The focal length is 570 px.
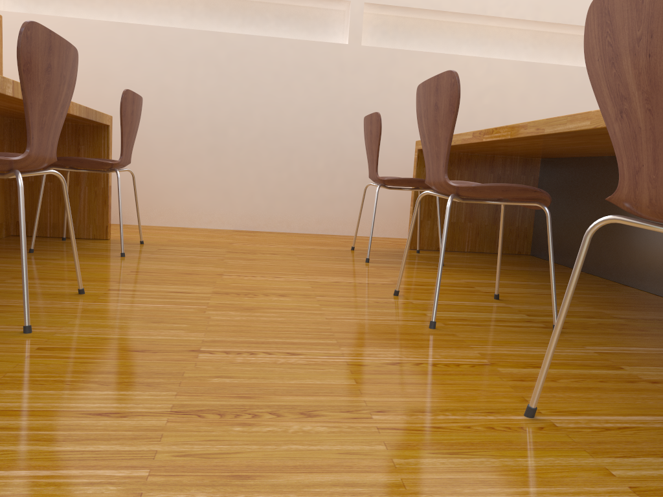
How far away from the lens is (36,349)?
118 cm

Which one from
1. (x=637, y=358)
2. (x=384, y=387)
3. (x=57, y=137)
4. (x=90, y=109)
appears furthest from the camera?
(x=90, y=109)

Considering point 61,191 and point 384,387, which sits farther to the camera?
point 61,191

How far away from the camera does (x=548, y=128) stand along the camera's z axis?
175cm

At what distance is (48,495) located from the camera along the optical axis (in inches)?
26.7

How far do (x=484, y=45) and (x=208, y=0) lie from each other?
1.86 m

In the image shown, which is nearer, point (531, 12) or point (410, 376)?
point (410, 376)

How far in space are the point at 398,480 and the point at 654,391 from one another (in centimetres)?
70

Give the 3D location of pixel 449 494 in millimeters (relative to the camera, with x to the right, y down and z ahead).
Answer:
(150, 315, 735)

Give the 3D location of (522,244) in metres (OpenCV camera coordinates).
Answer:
(1.11, -0.02, 3.32)

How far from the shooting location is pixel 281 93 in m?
3.59

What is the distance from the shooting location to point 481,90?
3758 mm

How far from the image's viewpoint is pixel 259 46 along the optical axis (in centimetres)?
354

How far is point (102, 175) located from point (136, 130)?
0.35m

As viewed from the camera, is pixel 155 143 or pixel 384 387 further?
pixel 155 143

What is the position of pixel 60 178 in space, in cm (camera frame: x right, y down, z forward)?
(-74, -19, 157)

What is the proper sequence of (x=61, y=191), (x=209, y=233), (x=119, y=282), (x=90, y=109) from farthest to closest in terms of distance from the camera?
(x=209, y=233), (x=61, y=191), (x=90, y=109), (x=119, y=282)

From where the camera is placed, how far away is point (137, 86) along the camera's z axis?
11.4 feet

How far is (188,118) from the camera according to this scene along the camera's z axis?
11.6 feet

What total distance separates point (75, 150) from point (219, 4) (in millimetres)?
1516

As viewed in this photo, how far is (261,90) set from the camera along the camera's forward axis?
3.57 m

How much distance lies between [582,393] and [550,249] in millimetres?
562

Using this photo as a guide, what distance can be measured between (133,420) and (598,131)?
1.37m
